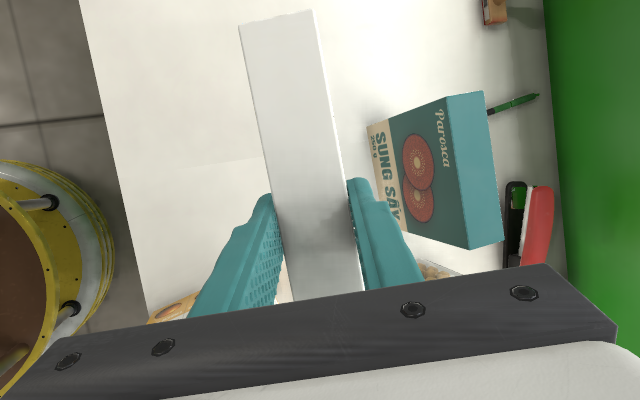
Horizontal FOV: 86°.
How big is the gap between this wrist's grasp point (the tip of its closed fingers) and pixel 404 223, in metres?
0.263

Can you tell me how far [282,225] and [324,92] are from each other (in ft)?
0.208

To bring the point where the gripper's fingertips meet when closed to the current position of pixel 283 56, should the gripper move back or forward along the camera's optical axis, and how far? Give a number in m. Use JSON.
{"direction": "back", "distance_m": 0.033}

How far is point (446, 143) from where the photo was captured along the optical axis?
31.2 centimetres

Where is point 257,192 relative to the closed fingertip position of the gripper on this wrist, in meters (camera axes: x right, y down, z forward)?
(-0.078, -0.013, 0.254)

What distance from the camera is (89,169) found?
113.5 cm

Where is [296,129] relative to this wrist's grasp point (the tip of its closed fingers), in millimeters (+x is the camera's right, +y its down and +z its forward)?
(-9, -35, -30)

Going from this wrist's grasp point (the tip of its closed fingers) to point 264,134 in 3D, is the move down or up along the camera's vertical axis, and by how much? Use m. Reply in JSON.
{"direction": "up", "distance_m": 0.033}

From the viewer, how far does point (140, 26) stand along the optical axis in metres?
0.395

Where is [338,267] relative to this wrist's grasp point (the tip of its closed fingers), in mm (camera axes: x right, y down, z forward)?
(11, 29, -23)

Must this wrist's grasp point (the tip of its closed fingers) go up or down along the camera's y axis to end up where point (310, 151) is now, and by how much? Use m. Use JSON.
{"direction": "up", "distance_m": 0.025}

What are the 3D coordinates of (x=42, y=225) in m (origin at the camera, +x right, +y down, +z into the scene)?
(-0.753, 0.069, 0.938)

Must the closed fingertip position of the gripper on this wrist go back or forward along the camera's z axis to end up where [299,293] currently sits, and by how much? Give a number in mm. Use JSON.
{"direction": "back", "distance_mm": 20}

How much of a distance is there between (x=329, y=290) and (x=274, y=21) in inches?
4.89

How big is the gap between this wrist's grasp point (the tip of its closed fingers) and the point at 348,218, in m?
0.030

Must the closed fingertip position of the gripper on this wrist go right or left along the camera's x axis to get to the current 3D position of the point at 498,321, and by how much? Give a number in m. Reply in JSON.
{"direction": "right", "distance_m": 0.033}

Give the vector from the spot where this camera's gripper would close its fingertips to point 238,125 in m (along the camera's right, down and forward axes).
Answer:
(-0.099, -0.096, 0.243)

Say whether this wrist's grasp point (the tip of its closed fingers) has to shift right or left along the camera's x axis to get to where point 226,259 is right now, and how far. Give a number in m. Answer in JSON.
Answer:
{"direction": "left", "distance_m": 0.031}

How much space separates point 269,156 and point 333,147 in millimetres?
30

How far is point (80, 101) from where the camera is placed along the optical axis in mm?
1117
